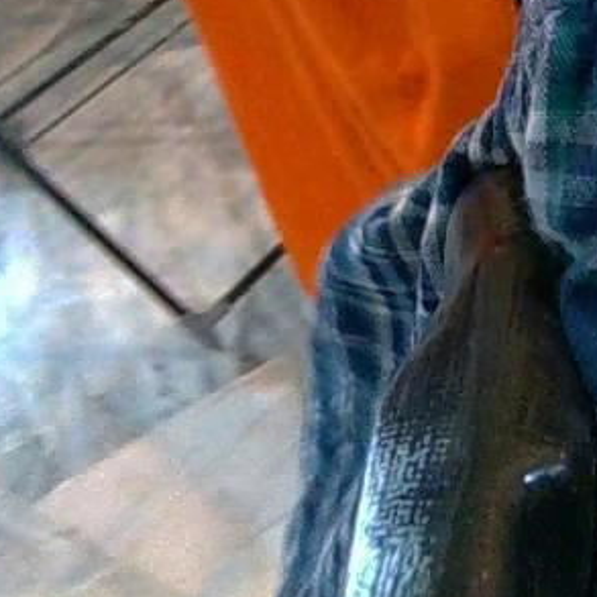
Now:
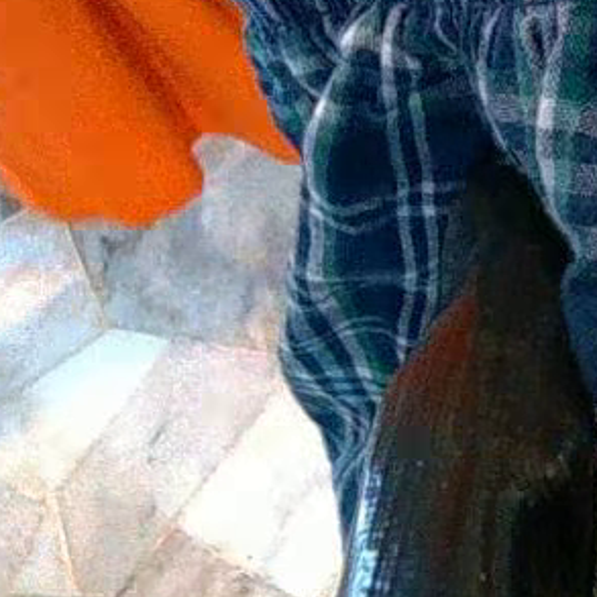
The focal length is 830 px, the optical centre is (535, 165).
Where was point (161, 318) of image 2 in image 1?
hidden
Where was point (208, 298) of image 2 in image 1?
hidden
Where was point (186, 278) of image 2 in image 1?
hidden
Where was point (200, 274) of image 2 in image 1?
hidden
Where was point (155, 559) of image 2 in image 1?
out of view
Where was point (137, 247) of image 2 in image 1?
hidden
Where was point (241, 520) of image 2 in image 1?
out of view
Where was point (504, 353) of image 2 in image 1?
on the gripper
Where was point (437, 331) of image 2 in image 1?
on the gripper
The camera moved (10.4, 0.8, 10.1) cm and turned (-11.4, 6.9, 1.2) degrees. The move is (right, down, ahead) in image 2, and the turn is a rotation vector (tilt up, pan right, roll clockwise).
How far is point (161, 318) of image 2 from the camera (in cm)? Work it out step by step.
Match in image 1: hidden, so can't triangulate
Estimated depth ≈ 84.3 cm
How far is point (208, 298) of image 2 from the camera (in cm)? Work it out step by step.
Match in image 1: hidden, so can't triangulate
Estimated depth ≈ 84.7 cm
